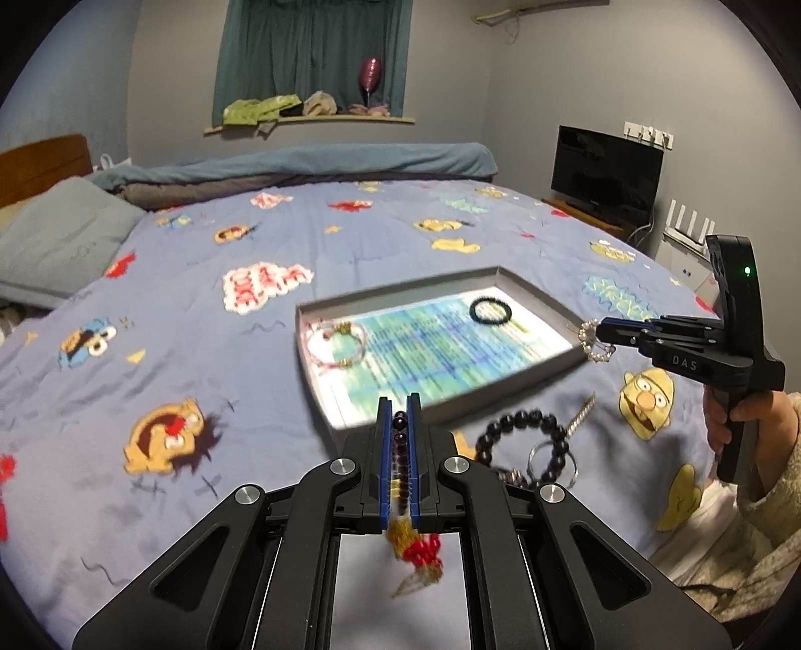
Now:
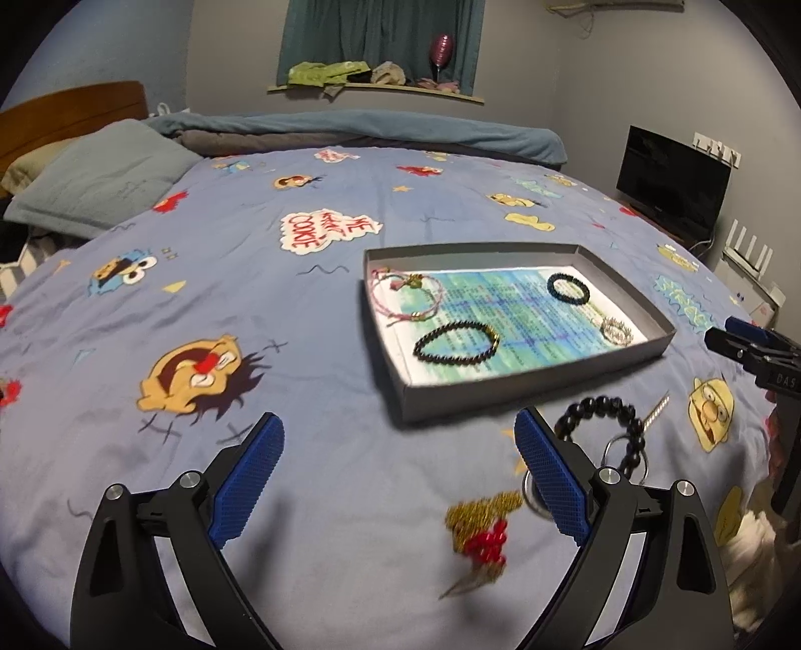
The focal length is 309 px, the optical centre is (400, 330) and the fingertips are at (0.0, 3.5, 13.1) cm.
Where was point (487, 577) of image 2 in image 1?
[430, 577]
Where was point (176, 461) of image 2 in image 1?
[166, 513]
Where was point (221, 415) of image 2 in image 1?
[195, 470]
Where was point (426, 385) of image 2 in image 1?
[355, 425]
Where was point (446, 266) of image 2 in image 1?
[372, 308]
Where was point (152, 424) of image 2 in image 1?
[140, 484]
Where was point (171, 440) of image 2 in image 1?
[158, 496]
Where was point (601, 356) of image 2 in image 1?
[519, 373]
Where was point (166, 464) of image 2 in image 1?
[158, 517]
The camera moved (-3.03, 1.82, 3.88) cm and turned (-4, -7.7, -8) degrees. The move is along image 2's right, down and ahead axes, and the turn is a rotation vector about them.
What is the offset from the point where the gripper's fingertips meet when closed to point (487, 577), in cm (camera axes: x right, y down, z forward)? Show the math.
Same point in image 1: (430, 577)
Lens distortion: too large to triangulate
Depth by eye ≈ 12.5 cm
Right of the camera ≈ 4.8 cm
Down from the camera ≈ 13.7 cm
Offset = (right, down, depth) - fingertips = (4.8, 13.7, 12.5) - (0.0, 3.5, 13.1) = (4.8, 10.2, -0.6) cm
Is that point where the fingertips would close? no
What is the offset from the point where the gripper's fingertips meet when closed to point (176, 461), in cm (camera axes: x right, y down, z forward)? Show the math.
Same point in image 1: (166, 513)
Lens distortion: too large to triangulate
Depth by eye ≈ 14.3 cm
Right of the camera ≈ -14.1 cm
Down from the camera ≈ 8.2 cm
Offset = (right, down, depth) - fingertips = (-14.1, 8.2, 14.3) - (0.0, 3.5, 13.1) = (-14.1, 4.7, 1.2) cm
Is that point where the fingertips would close? no
